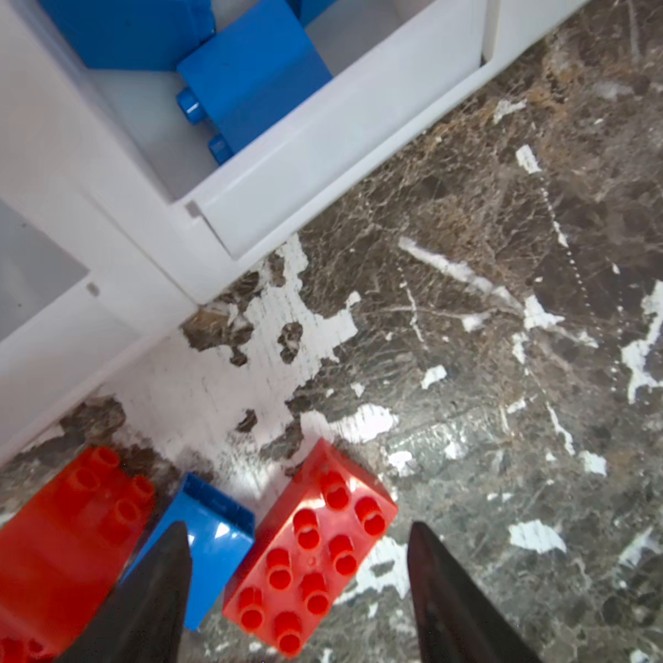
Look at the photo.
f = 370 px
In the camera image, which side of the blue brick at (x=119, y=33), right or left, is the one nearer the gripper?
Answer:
Right
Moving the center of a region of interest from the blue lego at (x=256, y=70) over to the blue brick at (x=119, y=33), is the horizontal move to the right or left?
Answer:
Left
